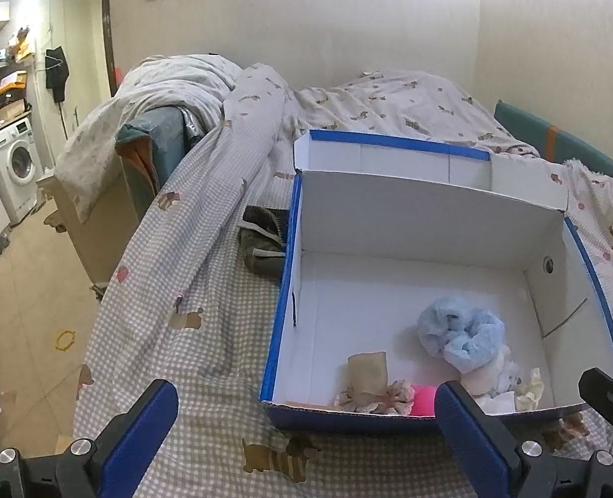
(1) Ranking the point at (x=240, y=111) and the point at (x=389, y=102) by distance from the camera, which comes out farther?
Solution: The point at (x=389, y=102).
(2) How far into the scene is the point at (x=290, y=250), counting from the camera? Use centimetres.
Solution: Approximately 24.9 centimetres.
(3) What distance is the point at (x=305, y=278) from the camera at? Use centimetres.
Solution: Approximately 37.0 centimetres.
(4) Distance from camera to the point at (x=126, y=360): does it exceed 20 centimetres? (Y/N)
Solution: Y.
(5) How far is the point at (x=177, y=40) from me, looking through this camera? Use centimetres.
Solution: Approximately 129.2 centimetres.
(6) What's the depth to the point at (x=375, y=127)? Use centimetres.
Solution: Approximately 102.3 centimetres.
